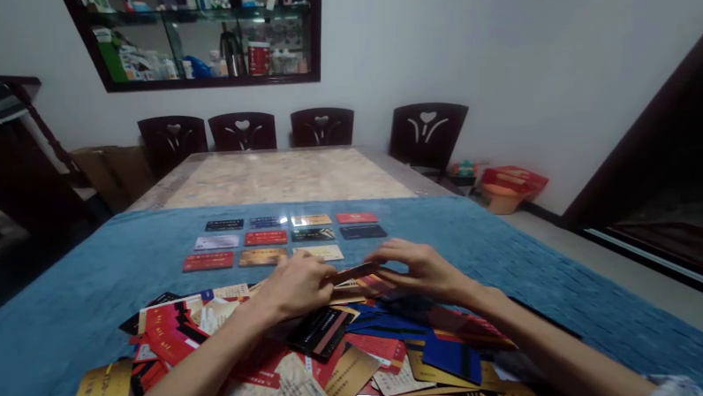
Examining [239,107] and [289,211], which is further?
[239,107]

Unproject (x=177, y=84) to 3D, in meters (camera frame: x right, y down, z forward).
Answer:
(-1.045, -0.914, 1.642)

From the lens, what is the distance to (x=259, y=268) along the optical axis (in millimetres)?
436

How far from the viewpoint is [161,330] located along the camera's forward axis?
28.2 cm

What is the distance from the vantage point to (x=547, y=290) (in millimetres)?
461

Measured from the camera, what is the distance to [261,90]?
1.766 m

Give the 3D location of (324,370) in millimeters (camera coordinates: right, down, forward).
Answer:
(-24, 238, 260)

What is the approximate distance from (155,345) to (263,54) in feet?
6.395

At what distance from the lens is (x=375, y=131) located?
2.006 m

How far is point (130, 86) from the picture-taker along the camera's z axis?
5.155ft

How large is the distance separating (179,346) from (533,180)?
250.4cm

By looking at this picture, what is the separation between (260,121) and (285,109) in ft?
0.613

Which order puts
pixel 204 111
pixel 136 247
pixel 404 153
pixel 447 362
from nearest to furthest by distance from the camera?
pixel 447 362, pixel 136 247, pixel 204 111, pixel 404 153

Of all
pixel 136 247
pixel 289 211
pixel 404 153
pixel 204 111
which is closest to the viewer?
pixel 136 247

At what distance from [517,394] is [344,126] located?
6.247ft

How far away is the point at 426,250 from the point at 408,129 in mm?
1777

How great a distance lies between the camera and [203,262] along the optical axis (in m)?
0.430

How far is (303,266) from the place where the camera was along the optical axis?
11.67 inches

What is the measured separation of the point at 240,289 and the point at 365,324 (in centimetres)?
19.0

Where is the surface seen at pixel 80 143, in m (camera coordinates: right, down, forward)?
(-1.870, -0.533, 1.669)

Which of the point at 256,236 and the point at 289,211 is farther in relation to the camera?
the point at 289,211

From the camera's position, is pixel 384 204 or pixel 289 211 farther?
pixel 384 204

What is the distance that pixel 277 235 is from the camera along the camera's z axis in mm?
550
